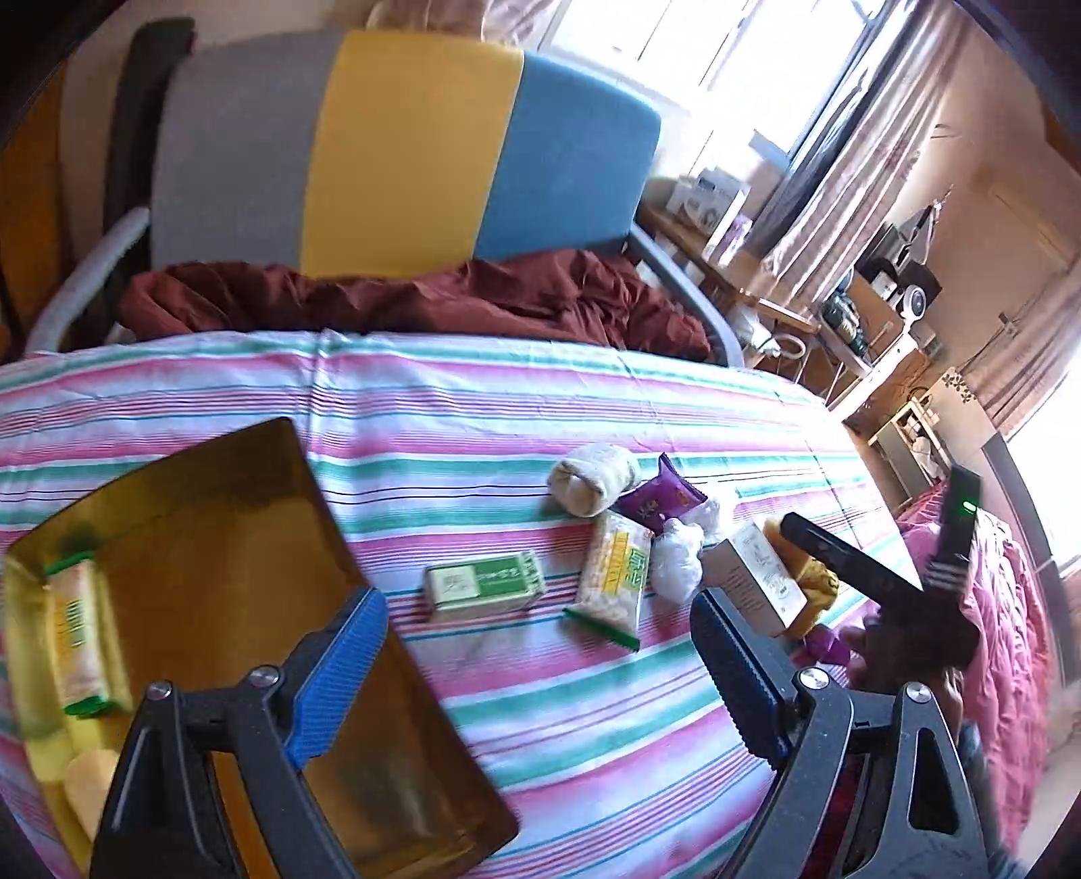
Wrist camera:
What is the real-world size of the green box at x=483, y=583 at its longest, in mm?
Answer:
74 mm
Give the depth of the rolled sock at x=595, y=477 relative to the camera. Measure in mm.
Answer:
304 mm
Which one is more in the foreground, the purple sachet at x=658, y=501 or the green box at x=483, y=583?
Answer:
The green box
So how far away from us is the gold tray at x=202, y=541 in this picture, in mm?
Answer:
210 mm
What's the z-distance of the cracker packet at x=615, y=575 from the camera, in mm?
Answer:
290 mm
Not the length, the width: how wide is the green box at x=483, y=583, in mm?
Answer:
35 mm
